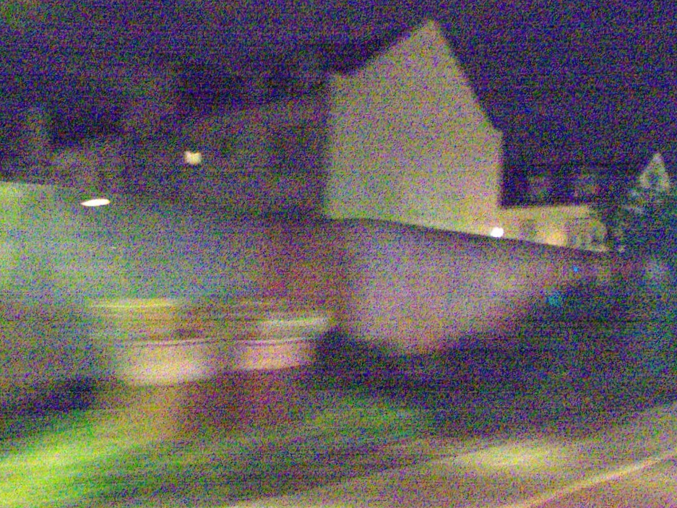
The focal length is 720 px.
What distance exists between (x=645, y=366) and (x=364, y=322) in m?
4.63

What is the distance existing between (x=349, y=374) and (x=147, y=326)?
2548 millimetres

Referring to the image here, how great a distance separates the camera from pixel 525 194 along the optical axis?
44.1 meters

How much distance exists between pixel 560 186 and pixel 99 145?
86.8 ft

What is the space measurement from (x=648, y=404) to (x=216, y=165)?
19.8 metres

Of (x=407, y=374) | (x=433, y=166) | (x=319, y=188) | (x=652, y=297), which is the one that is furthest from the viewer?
(x=433, y=166)

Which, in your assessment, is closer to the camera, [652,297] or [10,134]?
[652,297]

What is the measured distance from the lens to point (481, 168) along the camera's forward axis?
2841 cm

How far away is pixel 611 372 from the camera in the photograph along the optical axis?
8.86m

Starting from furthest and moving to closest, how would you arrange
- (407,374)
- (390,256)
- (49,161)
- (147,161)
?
(49,161), (147,161), (390,256), (407,374)

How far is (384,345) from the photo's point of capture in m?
7.00

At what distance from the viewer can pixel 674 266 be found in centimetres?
1048

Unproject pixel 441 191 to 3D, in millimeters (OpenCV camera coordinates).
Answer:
(3665, -2152, 26427)

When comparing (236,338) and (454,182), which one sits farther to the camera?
(454,182)

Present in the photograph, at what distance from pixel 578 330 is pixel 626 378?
0.76 meters

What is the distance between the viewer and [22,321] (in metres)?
5.13

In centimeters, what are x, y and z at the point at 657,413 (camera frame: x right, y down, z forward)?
(337, 164, 788)

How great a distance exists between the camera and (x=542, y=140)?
58.4 metres

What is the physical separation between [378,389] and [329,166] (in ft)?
51.8

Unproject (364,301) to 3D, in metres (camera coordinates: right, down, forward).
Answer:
(0.24, 0.46, 7.09)

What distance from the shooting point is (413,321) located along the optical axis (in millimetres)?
7664

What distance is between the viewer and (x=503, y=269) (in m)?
9.06

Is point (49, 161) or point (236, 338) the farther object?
point (49, 161)
